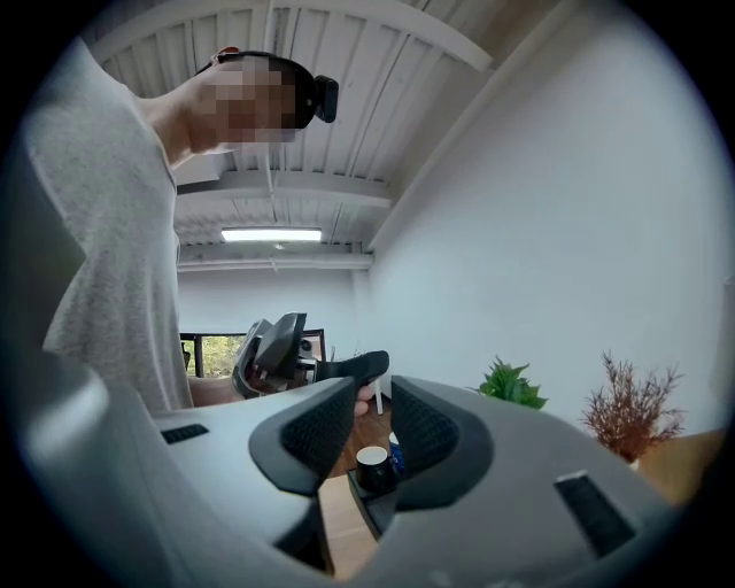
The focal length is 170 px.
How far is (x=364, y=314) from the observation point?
330.5 centimetres

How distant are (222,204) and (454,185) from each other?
2.849 metres

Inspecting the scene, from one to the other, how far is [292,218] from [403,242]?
177.3 cm

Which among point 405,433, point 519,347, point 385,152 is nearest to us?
point 405,433

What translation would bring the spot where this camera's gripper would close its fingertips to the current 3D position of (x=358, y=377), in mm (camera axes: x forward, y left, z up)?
(83, 3, -48)

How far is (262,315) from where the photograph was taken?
3.036 metres

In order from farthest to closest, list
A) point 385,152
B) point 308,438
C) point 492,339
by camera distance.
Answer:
point 385,152, point 492,339, point 308,438

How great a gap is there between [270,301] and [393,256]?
97.63 inches

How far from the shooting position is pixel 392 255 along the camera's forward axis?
7.929ft

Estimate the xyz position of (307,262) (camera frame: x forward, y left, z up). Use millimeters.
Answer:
(2839, 1035, 492)

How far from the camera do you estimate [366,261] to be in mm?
3129

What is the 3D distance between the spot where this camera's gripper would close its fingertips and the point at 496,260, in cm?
128.4

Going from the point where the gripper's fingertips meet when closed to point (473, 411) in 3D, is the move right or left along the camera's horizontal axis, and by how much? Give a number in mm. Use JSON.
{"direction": "right", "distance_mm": 51}

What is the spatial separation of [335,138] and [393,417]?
2.094 m

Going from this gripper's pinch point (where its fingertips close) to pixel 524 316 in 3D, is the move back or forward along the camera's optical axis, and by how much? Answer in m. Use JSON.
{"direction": "forward", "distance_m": 0.721}

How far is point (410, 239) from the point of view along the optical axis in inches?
77.41

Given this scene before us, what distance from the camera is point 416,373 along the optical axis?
1891mm

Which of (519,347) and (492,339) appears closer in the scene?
(519,347)

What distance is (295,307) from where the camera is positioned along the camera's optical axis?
128.69 inches

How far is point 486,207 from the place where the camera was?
1022mm

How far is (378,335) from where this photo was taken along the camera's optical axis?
2.857 meters

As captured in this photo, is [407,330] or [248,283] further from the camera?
[248,283]

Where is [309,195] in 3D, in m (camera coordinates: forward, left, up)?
(1.733, 0.650, 1.066)

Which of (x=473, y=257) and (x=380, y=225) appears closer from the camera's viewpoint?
(x=473, y=257)

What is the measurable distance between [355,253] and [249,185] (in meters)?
2.242

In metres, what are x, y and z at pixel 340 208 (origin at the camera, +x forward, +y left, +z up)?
(2.434, 0.410, 1.245)

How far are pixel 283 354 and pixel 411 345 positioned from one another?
6.681 ft
